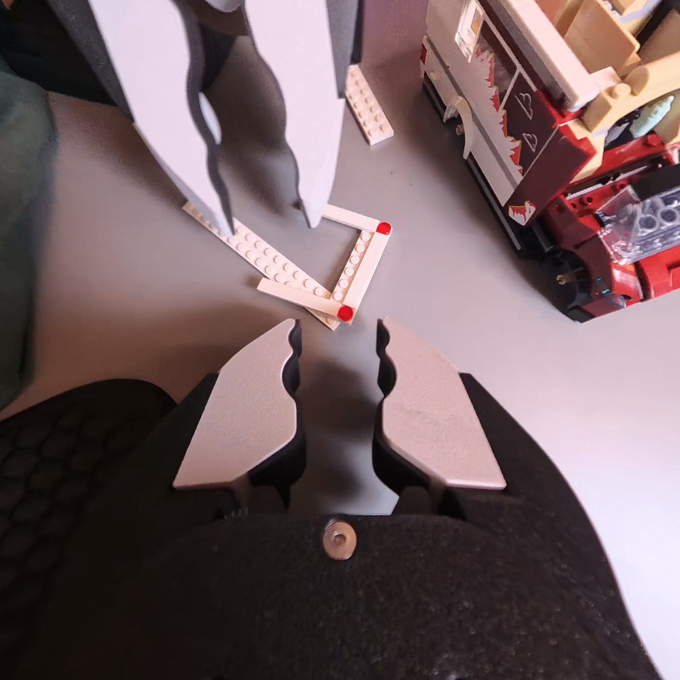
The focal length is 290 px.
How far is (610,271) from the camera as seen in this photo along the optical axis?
120mm

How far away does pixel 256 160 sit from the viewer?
189 millimetres

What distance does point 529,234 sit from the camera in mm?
150

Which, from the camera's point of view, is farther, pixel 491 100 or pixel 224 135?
pixel 224 135

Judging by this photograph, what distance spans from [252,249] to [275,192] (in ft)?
0.137

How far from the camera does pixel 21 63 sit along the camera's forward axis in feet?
0.688

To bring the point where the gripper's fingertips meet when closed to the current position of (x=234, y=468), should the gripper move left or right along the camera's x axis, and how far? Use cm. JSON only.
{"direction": "left", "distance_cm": 2.3}

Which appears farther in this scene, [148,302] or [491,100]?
[148,302]

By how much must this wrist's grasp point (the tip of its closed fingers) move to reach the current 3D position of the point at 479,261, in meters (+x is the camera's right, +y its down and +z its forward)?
(0.079, -0.036, 0.017)

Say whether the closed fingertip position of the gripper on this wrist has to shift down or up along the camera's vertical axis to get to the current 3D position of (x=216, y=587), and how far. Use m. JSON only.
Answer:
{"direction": "down", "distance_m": 0.047}

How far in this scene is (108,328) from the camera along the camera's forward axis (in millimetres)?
176

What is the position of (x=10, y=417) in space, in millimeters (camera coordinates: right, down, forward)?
(-177, 42, 153)

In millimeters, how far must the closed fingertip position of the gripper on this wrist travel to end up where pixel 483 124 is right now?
126

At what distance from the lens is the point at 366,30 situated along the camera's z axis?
20.0 centimetres

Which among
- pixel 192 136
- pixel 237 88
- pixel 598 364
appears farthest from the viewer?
pixel 237 88

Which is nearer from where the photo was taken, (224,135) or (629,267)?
(629,267)

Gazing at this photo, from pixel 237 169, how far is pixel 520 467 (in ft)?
0.715

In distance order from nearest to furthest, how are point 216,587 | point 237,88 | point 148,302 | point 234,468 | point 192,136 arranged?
point 216,587 < point 234,468 < point 192,136 < point 148,302 < point 237,88

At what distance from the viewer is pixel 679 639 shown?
12.0 cm

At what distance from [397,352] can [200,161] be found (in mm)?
115

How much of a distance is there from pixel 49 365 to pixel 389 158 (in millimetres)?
246

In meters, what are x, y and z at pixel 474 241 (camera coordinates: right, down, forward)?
(0.077, -0.057, 0.164)

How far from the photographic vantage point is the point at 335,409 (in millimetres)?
153

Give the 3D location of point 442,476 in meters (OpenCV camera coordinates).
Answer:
(0.023, 0.030, 0.063)

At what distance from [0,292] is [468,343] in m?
0.275

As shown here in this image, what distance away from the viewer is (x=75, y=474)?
141mm

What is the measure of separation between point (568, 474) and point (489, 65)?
0.193 metres
